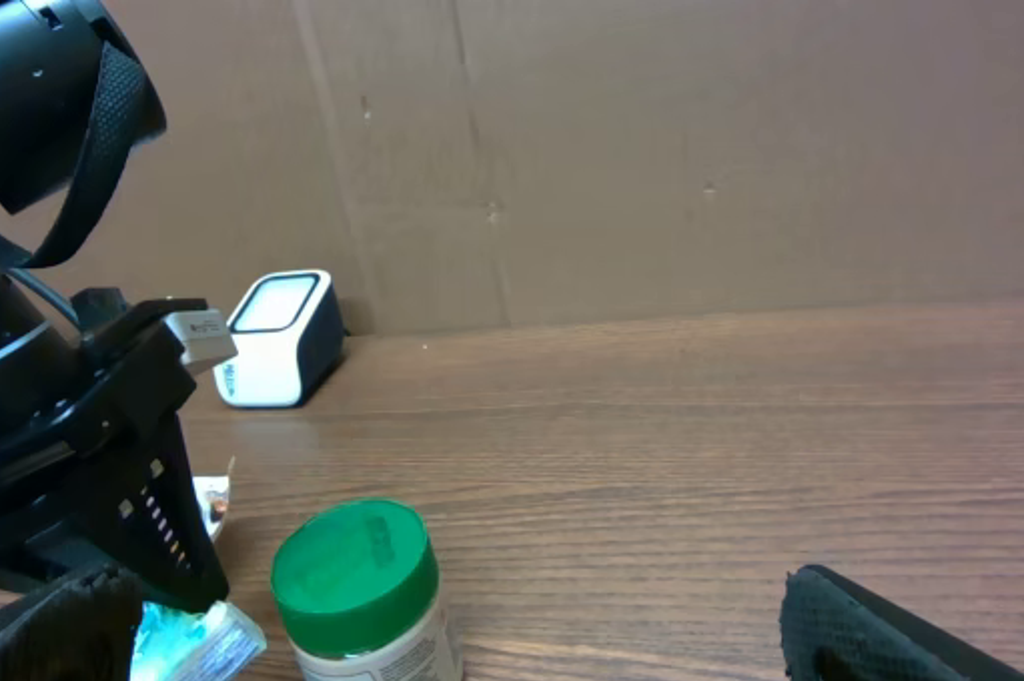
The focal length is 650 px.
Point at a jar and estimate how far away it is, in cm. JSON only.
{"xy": [369, 627], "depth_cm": 24.2}
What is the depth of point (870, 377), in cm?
46.3
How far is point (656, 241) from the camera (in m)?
0.588
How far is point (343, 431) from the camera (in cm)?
52.8
